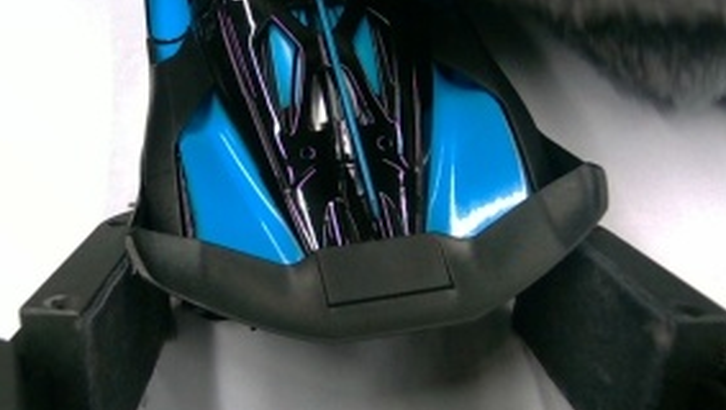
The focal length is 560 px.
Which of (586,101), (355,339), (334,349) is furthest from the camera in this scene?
(586,101)

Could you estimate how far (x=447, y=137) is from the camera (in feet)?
0.263

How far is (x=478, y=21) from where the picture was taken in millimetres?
145

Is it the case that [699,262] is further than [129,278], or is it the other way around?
[699,262]

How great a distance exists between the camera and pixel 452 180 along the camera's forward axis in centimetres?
7.7

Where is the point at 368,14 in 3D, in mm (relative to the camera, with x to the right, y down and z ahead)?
(1, -29, 85)

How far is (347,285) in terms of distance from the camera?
6.5cm

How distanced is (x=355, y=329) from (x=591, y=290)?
0.112ft

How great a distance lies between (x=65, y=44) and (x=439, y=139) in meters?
0.101

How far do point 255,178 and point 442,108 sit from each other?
0.095 feet

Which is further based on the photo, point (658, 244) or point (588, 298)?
point (658, 244)

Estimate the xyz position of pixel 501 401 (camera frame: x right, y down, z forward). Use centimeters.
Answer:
(2.4, 3.5, 10.2)

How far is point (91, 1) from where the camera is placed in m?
0.135

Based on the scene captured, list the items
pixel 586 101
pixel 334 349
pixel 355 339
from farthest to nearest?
pixel 586 101, pixel 334 349, pixel 355 339

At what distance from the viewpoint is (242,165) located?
7.4 cm

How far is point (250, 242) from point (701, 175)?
0.106 metres

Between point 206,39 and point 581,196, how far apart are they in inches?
2.24

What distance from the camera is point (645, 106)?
13.7cm

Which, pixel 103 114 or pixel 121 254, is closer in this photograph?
pixel 121 254

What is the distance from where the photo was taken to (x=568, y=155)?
83 mm

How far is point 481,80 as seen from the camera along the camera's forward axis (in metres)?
0.085

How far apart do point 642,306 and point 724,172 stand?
0.256 ft

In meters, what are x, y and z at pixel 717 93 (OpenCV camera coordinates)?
(0.078, -0.025, 0.134)
